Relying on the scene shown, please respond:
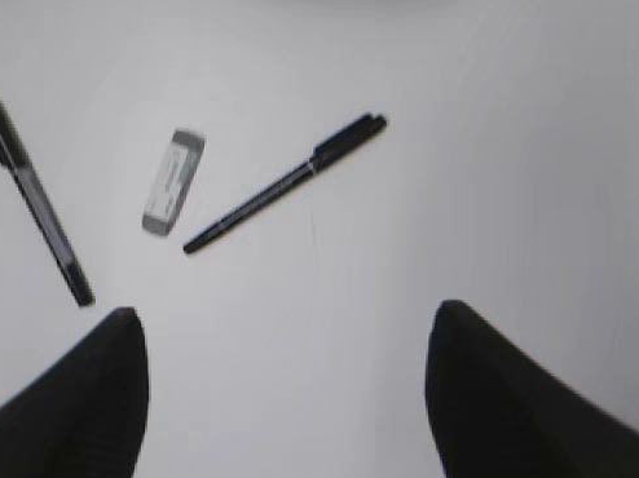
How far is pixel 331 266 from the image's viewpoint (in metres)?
0.368

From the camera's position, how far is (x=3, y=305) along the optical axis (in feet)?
1.234

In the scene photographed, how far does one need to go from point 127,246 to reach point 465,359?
0.990ft

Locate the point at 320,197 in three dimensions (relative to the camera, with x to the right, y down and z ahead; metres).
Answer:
(0.000, -0.024, 0.364)

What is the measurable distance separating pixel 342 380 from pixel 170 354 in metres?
0.103

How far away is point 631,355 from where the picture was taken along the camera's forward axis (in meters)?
0.367

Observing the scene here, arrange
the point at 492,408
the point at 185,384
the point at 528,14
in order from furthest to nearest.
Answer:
the point at 185,384 → the point at 528,14 → the point at 492,408

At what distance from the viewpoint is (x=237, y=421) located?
379 mm

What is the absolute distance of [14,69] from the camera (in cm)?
36.2

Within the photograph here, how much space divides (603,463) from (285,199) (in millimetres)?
301

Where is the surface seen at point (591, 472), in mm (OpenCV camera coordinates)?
(29, 25, 70)

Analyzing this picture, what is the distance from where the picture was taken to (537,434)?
0.078 metres

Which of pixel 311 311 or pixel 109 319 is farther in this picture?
pixel 311 311

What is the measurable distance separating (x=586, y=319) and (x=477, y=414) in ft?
0.976

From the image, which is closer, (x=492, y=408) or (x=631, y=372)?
(x=492, y=408)

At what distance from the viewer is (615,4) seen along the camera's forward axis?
0.348m

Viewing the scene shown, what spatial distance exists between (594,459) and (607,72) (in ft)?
1.072

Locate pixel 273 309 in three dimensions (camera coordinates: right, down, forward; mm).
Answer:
(-27, 41, 371)

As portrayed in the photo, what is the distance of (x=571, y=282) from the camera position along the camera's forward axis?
364 mm

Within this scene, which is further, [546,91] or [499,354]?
[546,91]

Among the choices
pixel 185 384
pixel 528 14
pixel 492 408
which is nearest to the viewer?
pixel 492 408

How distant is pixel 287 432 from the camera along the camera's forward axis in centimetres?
37.8

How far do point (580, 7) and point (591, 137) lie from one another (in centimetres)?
7.1
